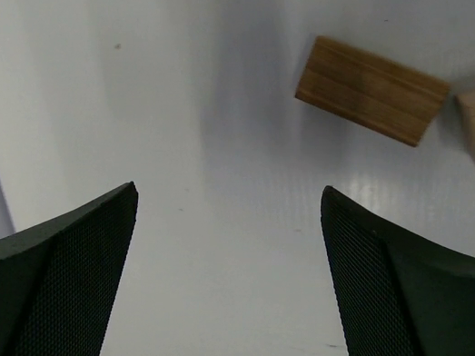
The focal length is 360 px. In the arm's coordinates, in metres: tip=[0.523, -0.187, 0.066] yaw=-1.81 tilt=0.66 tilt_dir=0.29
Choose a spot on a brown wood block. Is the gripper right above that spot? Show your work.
Brown wood block: at (374, 92)
Going straight down, the gripper lands at: (266, 155)
Error right in the image ≈ 0.052 m
Error up in the image ≈ 0.039 m
Image right, in the arm's axes = (cos(yaw), sin(yaw)) = (cos(-1.81), sin(-1.81)) = (-0.237, -0.972)
Image up, in the arm's axes = (-sin(yaw), cos(yaw)) = (0.972, -0.237)
Move = error right × image right + error up × image up = 0.052 × (-0.237, -0.972) + 0.039 × (0.972, -0.237) = (0.026, -0.060) m
Target = tip + move = (0.523, -0.187) + (0.026, -0.060) = (0.549, -0.247) m
Distance to move = √(0.026² + (-0.060)²) = 0.065 m
Lined up (within 0.02 m)? 0.065 ≥ 0.02, so no
